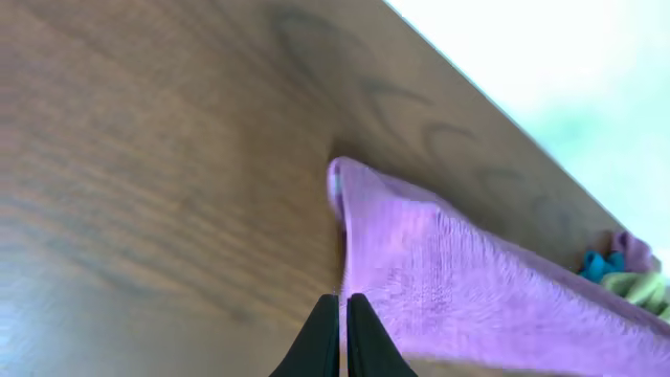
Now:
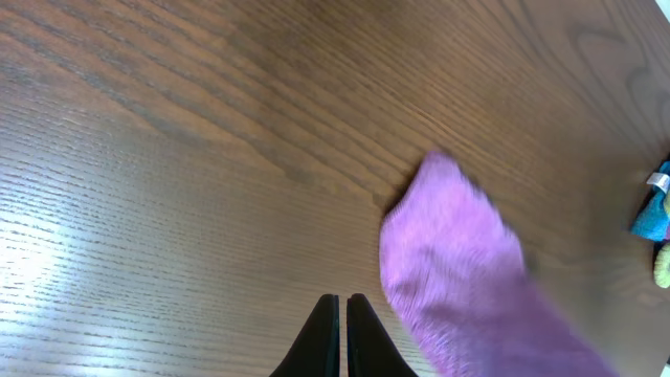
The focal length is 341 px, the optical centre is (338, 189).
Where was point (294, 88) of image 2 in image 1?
[240, 237]
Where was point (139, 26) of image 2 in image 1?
[106, 197]
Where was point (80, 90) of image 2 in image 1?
[41, 254]
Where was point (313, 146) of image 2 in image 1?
[256, 286]
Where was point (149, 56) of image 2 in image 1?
[111, 220]
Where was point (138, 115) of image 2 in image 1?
[93, 272]
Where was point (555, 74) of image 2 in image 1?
[470, 207]
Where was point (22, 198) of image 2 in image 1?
out of view
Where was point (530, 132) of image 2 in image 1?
hidden
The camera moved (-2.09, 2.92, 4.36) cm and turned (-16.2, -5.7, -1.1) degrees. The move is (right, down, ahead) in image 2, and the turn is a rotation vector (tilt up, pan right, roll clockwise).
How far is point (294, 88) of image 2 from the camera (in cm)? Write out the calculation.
Same point in image 1: (240, 237)
Lens distortion: small
With the camera's turn undone = (240, 237) rotated by (16.2, 5.7, 1.1) degrees = (276, 138)
Disparity in y = 138 - 88 = 50 px
Pixels from centre = 138 - 189 = -51 px
Depth = (focal length · move down - pixels from centre · move ahead) / disparity = (341 · 2.92 - (-51) · 4.36) / 50 = (995.72 - (-222.36)) / 50 = 1218.08 / 50 = 24.4 cm
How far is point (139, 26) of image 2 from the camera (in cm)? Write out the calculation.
Same point in image 1: (106, 197)
Lens distortion: small
With the camera's turn undone = (106, 197) rotated by (16.2, 5.7, 1.1) degrees = (147, 97)
Disparity in y = 97 - 26 = 71 px
Pixels from centre = 97 - 189 = -92 px
Depth = (focal length · move down - pixels from centre · move ahead) / disparity = (341 · 2.92 - (-92) · 4.36) / 71 = (995.72 - (-401.12)) / 71 = 1396.84 / 71 = 19.7 cm
